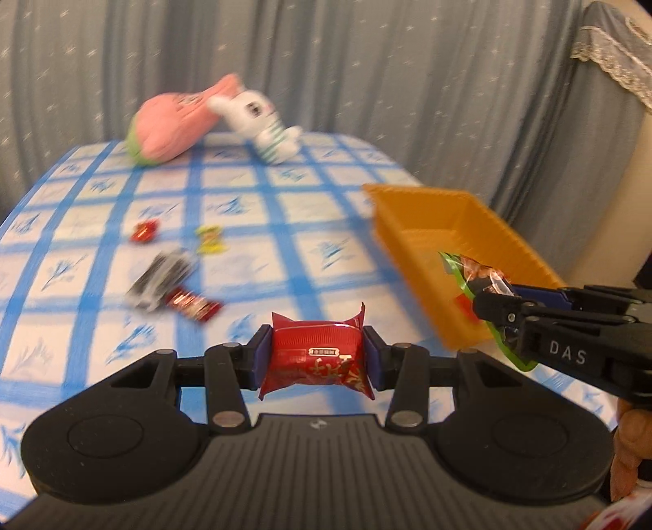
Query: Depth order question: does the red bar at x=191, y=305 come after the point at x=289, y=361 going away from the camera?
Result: yes
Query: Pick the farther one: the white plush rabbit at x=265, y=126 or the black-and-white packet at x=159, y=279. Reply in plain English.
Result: Out of the white plush rabbit at x=265, y=126 and the black-and-white packet at x=159, y=279, the one further from the camera is the white plush rabbit.
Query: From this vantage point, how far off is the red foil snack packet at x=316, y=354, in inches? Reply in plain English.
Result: The red foil snack packet at x=316, y=354 appears at a camera distance of 5.0 inches.
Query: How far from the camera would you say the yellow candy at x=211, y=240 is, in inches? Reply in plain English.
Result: The estimated depth of the yellow candy at x=211, y=240 from the camera is 13.9 inches.
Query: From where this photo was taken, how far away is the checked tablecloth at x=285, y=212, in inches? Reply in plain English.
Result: The checked tablecloth at x=285, y=212 sits 17.2 inches from the camera.
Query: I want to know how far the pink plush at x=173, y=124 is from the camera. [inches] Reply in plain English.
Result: Relative to the camera, the pink plush at x=173, y=124 sits at a depth of 17.8 inches.
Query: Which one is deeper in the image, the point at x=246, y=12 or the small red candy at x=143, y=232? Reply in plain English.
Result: Between the small red candy at x=143, y=232 and the point at x=246, y=12, the object deeper in the scene is the point at x=246, y=12.
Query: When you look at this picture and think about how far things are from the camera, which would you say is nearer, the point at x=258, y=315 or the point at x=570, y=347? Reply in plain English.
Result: Out of the point at x=258, y=315 and the point at x=570, y=347, closest to the camera is the point at x=570, y=347.
